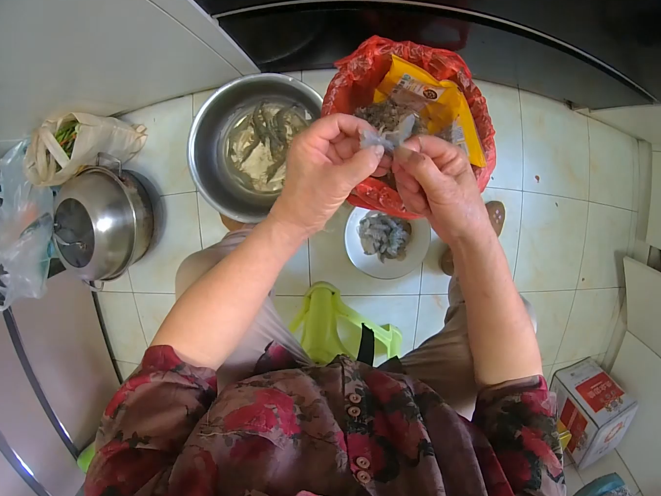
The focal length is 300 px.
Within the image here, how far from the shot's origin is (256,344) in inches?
14.82

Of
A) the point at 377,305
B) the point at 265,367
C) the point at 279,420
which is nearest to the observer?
the point at 279,420

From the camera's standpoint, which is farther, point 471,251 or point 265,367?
point 265,367

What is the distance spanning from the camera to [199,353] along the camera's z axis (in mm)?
275

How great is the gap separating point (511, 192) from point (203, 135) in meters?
0.798

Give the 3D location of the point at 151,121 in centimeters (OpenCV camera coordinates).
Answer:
(-49.2, -36.9, 68.5)

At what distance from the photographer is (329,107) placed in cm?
41.9

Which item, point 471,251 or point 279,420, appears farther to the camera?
point 471,251

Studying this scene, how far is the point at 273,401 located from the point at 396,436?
0.408 feet

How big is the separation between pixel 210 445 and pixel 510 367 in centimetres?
31.4

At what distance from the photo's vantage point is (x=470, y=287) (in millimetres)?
293

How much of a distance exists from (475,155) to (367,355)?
14.07 inches

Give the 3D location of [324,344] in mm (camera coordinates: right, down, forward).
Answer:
(-11, 193, 582)

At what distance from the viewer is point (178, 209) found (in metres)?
0.757

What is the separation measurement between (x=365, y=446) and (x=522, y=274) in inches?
29.82

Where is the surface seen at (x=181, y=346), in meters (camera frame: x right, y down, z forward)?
(-0.154, 0.100, 0.272)

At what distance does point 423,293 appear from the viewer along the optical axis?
784 millimetres

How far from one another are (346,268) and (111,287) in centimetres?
75.7

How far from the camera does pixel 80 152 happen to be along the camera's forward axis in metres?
0.477

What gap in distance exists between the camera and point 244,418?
0.220 meters

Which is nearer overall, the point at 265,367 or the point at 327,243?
the point at 265,367

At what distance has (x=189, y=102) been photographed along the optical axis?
0.683 m

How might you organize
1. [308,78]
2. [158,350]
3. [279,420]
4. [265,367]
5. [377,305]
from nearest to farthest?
[279,420] → [158,350] → [265,367] → [308,78] → [377,305]
